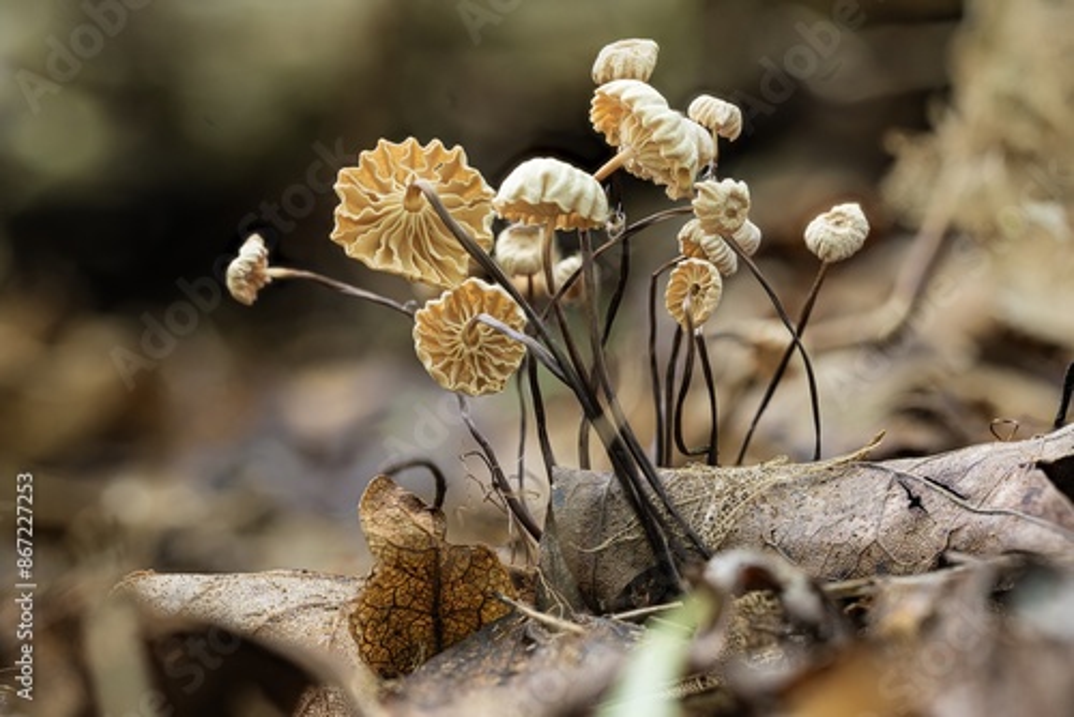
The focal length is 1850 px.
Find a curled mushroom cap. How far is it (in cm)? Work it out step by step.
Position in the image: (407, 213)
Endpoints: (336, 192), (490, 228)
Apparent span = sqrt((490 - 336)^2 + (228 - 192)^2) = 158 px
Real span ≈ 1.2 cm
Depth = focal length * real span / apparent span = 1850 * 1.2 / 158 = 14.1 cm
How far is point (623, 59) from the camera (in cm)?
14.3
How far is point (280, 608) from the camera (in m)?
0.15
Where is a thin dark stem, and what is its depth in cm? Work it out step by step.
Position in the image: (591, 408)
Endpoints: (424, 181), (677, 580)
Apparent span = sqrt((677 - 424)^2 + (580 - 181)^2) = 472 px
Real span ≈ 3.5 cm
Depth = focal length * real span / apparent span = 1850 * 3.5 / 472 = 13.7 cm
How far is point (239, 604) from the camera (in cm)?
14.7
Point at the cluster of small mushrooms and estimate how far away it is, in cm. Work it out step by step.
Position in the image: (542, 202)
Endpoints: (233, 288), (855, 207)
Apparent span = sqrt((855 - 233)^2 + (288 - 207)^2) = 627 px
Real span ≈ 4.8 cm
Depth = focal length * real span / apparent span = 1850 * 4.8 / 627 = 14.2 cm
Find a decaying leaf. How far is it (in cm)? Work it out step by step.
Position in the image: (419, 582)
Endpoints: (404, 490), (430, 655)
Apparent span = sqrt((430 - 404)^2 + (655 - 490)^2) = 167 px
Real span ≈ 1.2 cm
Depth = focal length * real span / apparent span = 1850 * 1.2 / 167 = 13.3 cm
